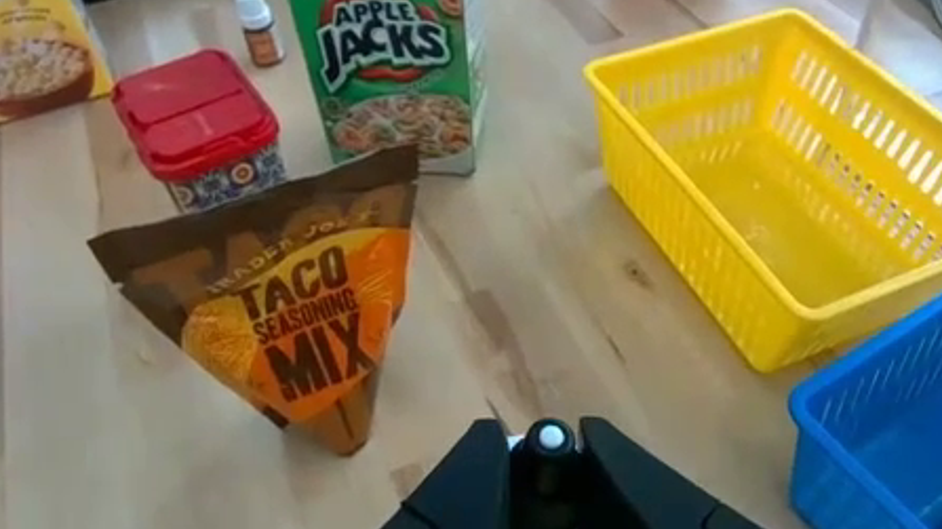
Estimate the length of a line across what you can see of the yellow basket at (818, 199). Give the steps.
Actual span ≈ 11.4 cm
Edges: (671, 262), (898, 87)
Span in pixels = √((898 − 671)² + (262 − 87)²) = 287 px
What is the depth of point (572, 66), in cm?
38.8
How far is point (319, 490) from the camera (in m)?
0.243
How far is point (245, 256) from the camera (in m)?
0.174
